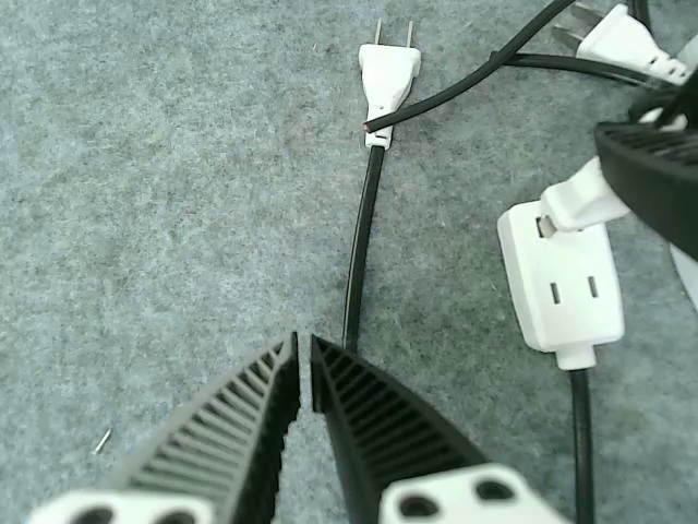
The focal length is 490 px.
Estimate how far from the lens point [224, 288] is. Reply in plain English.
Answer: I'd say 7.4 in.
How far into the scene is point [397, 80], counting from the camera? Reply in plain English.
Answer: Close to 7.4 in.
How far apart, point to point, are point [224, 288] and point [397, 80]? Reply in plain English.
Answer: ~4.1 in
